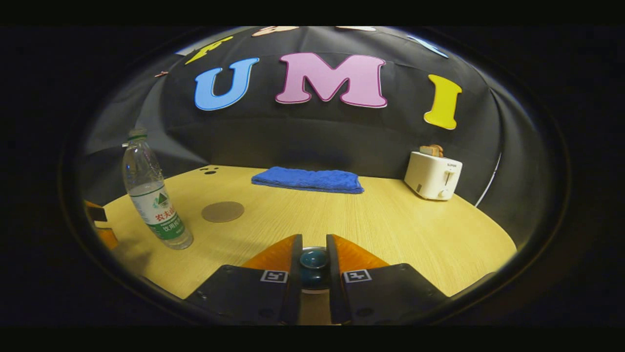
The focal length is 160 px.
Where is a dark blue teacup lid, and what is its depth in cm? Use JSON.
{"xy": [313, 266], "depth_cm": 9.5}
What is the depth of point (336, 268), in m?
0.08
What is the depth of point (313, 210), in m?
0.35
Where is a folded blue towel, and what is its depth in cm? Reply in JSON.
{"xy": [308, 179], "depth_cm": 51.6}
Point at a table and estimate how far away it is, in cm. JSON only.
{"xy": [415, 230], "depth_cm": 25.6}
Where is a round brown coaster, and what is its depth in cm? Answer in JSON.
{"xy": [223, 212], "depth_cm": 30.3}
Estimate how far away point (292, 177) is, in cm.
53.3
